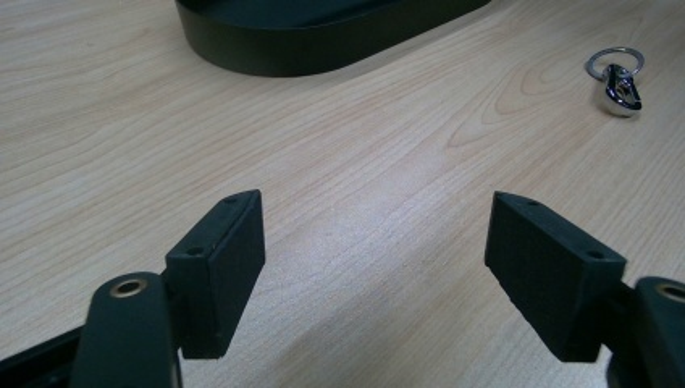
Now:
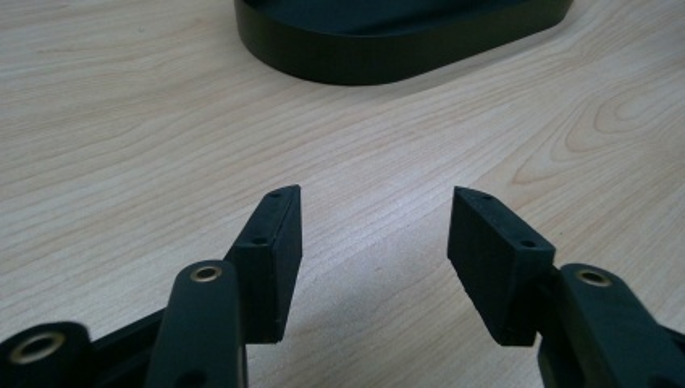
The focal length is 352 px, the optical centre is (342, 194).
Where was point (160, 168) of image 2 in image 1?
[119, 168]
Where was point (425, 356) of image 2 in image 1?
[371, 301]
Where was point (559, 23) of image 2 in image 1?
[490, 2]
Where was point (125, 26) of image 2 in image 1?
[74, 42]
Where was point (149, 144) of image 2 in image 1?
[106, 148]
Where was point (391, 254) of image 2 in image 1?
[338, 219]
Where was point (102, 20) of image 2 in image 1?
[50, 38]
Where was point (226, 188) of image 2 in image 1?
[183, 178]
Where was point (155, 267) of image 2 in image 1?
[120, 254]
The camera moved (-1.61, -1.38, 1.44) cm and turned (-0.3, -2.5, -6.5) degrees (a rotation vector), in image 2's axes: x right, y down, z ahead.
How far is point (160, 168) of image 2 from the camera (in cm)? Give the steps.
Match in image 1: (119, 168)
Lens distortion: small
With the camera's turn undone = (119, 168) rotated by (0.3, 2.5, 6.5) degrees = (144, 143)
Shift in y = 143 - 168 = -25 px
Pixels from centre = 143 - 194 = -51 px
Depth = (focal length * move down - pixels from centre * move ahead) / shift = (352 * (-1.38) - (-51) * 1.44) / (-25) = (-485.76 - (-73.44)) / (-25) = -412.32 / (-25) = 16.5 cm
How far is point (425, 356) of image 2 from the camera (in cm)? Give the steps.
Match in image 1: (371, 301)
Lens distortion: small
With the camera's turn undone = (371, 301) rotated by (0.3, 2.5, 6.5) degrees = (374, 303)
Shift in y = 303 - 356 = -53 px
Pixels from centre = 303 - 194 = 109 px
Depth = (focal length * move down - pixels from centre * move ahead) / shift = (352 * (-1.38) - 109 * 1.44) / (-53) = (-485.76 - 156.96) / (-53) = -642.72 / (-53) = 12.1 cm
